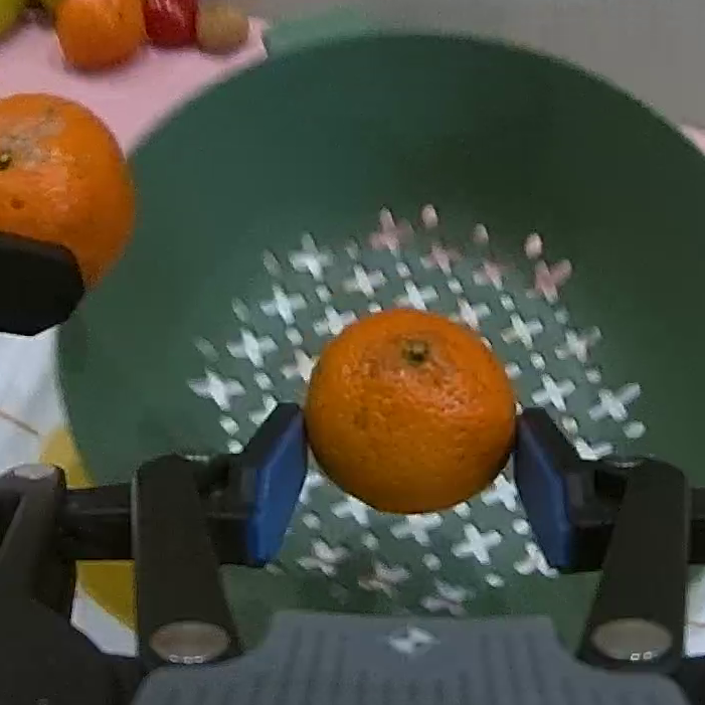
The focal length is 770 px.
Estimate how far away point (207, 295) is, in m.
0.251
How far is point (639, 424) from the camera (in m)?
0.255
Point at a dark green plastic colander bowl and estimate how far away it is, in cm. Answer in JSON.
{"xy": [483, 183], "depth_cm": 28.2}
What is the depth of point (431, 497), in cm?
13.1
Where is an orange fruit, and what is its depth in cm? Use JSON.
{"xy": [410, 401], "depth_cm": 13.0}
